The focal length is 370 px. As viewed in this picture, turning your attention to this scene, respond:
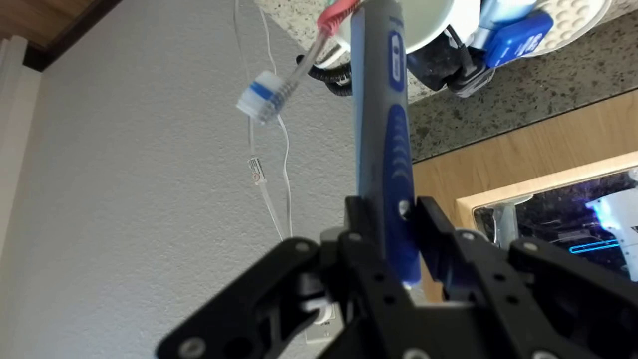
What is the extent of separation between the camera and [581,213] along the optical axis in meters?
1.132

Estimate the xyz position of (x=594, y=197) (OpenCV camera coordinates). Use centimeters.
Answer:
(80.4, 5.2, 108.0)

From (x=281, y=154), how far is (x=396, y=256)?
449 millimetres

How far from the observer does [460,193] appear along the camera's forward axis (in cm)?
39.9

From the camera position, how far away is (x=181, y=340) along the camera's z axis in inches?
3.20

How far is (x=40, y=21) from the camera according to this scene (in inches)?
49.62

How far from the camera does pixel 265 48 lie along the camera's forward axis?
2.169ft

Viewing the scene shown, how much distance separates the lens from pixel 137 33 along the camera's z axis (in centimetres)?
101.3

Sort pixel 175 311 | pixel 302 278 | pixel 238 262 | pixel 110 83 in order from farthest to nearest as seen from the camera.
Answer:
pixel 110 83
pixel 175 311
pixel 238 262
pixel 302 278

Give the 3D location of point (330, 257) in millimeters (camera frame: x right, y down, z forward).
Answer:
(3, 26, 122)

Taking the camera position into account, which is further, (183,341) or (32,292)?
(32,292)

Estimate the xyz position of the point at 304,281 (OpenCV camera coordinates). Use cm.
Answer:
(-0.5, 3.1, 11.1)

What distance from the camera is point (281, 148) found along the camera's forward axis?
586 mm

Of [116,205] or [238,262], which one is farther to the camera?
[116,205]

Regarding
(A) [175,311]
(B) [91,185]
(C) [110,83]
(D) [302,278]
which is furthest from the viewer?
(C) [110,83]

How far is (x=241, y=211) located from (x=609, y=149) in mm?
482

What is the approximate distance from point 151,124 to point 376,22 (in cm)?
77.2

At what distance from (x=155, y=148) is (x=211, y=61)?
22.5cm

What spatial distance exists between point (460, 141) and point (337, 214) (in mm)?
184

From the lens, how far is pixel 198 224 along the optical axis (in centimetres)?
65.0

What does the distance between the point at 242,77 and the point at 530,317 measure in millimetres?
686

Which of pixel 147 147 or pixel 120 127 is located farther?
pixel 120 127

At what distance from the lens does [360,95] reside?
181 mm
